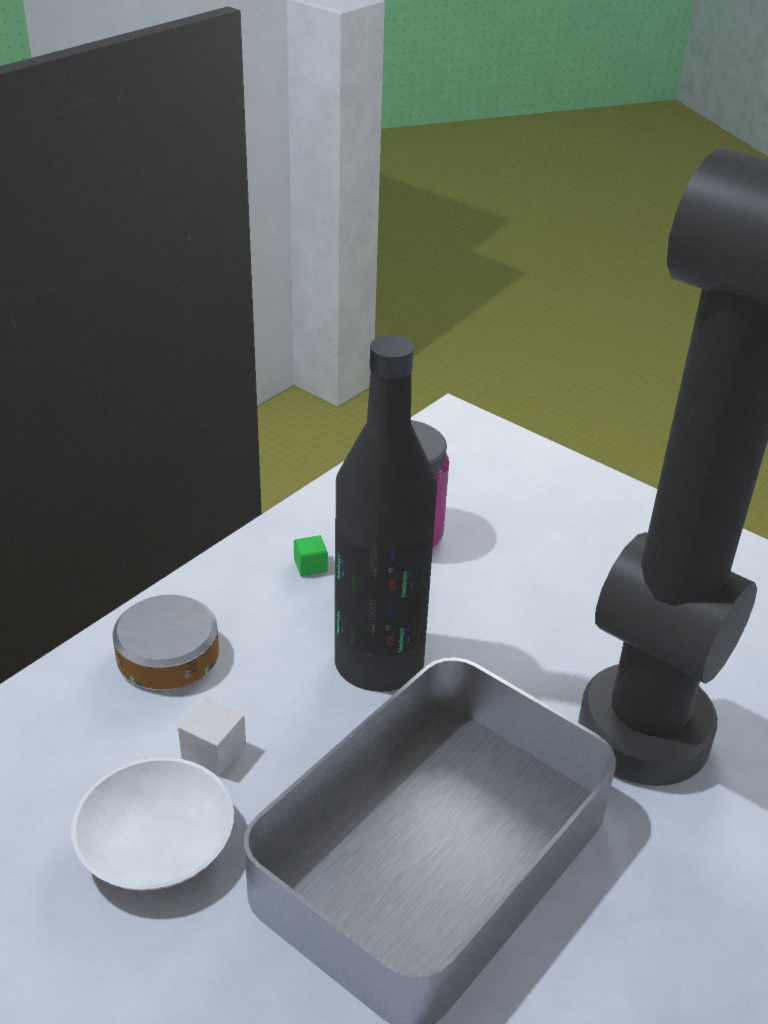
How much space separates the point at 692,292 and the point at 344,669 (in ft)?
8.513

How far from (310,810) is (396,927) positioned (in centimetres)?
10.4

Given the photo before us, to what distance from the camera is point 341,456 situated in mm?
2600

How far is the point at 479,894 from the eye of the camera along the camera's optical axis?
80.6 cm

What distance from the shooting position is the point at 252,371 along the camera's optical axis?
154.7cm

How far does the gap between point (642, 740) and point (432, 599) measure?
245 millimetres

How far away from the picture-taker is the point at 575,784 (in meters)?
0.884

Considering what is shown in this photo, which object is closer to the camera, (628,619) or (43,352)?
(628,619)

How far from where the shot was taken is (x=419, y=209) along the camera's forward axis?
3668 millimetres

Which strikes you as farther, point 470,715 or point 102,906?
point 470,715

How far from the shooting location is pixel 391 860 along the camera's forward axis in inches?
32.52

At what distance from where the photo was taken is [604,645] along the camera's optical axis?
1008mm

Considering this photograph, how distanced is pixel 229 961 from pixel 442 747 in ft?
0.766

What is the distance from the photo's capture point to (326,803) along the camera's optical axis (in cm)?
85.4

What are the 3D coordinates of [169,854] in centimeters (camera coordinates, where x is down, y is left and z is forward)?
(24.1, 15.1, 82.3)

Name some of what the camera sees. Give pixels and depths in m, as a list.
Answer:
- can (166, 642): 0.945 m
- bowl (152, 823): 0.843 m

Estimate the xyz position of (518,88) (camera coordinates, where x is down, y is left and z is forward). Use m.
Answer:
(-1.558, -0.495, 4.309)

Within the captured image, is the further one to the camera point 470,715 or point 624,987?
point 470,715
